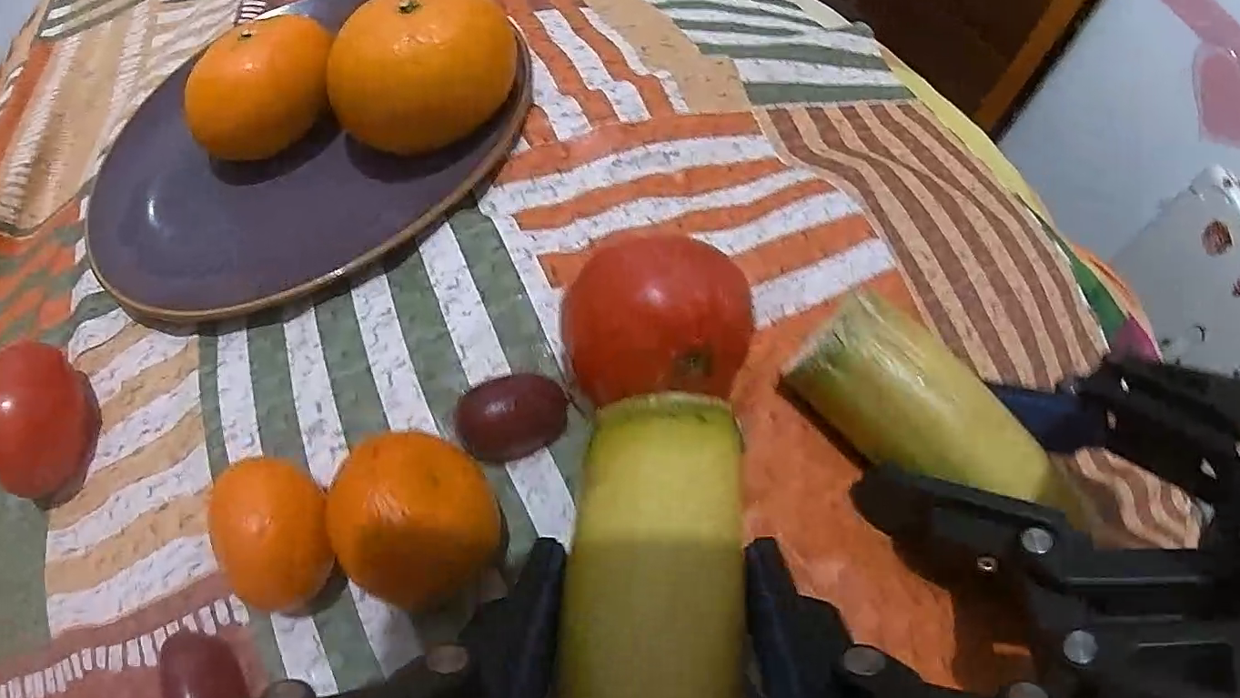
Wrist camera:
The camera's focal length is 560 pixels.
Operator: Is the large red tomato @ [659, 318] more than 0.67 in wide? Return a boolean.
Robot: True
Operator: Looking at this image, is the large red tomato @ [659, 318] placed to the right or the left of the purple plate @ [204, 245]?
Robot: Right
